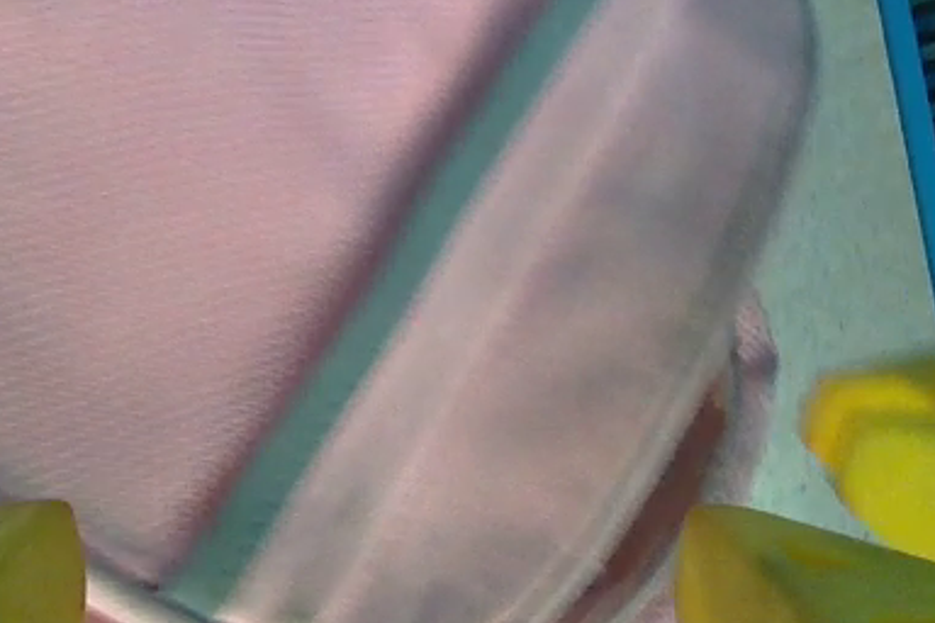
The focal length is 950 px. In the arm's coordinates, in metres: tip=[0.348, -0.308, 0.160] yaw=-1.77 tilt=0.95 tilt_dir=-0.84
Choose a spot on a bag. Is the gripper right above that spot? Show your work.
Bag: pixel (198, 86)
Going straight down, the gripper lands at: (113, 515)
Offset right in the image ≈ 0.007 m
Offset up in the image ≈ 0.067 m
Image right, in the arm's axes = (cos(yaw), sin(yaw)) = (cos(-1.77), sin(-1.77)) = (-0.198, -0.980)
Image up, in the arm's axes = (-sin(yaw), cos(yaw)) = (0.980, -0.198)
Move = offset right × image right + offset up × image up = 0.007 × (-0.198, -0.980) + 0.067 × (0.980, -0.198) = (0.064, -0.020) m
Target = tip + move = (0.348, -0.308) + (0.064, -0.020) = (0.412, -0.328) m
Distance to move = √(0.064² + (-0.020)²) = 0.067 m
Lined up (within 0.02 m)? 0.067 ≥ 0.02, so no
